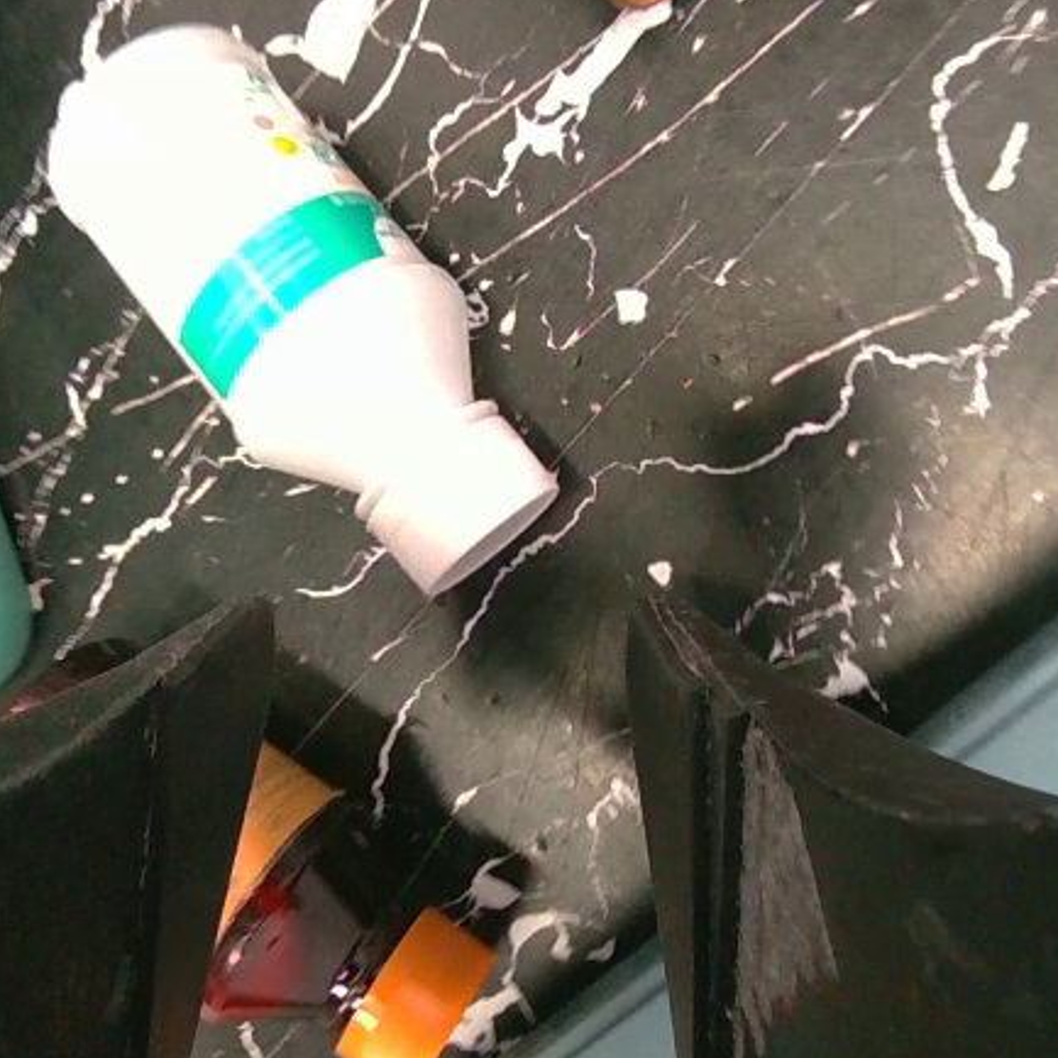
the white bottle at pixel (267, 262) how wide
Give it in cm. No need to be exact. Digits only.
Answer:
4
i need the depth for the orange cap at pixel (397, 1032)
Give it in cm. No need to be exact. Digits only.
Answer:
16
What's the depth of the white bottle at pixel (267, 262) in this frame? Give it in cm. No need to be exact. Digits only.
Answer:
15
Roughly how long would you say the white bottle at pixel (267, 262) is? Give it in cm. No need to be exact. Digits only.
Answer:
10
